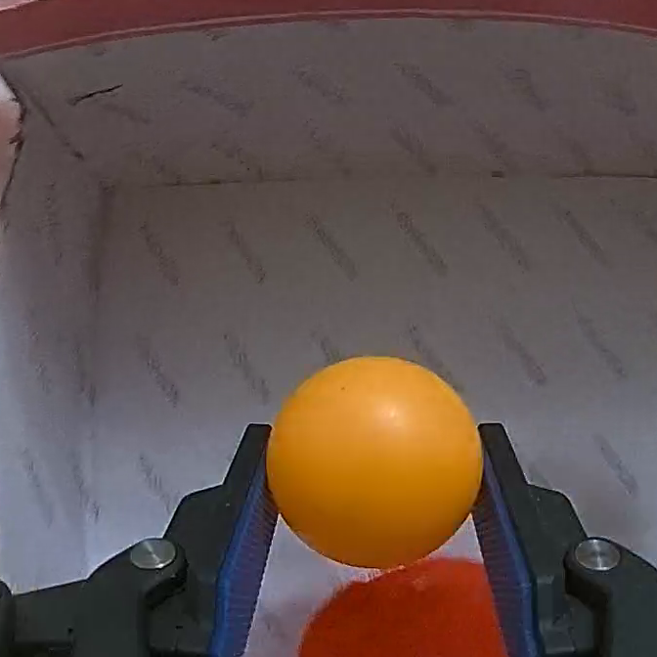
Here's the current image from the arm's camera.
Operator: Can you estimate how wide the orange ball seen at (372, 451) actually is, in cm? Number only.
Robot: 3.7
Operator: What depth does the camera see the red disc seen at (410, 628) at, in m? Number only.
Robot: 0.132
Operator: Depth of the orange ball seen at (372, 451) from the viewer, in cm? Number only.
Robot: 9.2
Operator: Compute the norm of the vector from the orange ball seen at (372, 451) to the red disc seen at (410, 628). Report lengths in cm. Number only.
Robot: 7.3
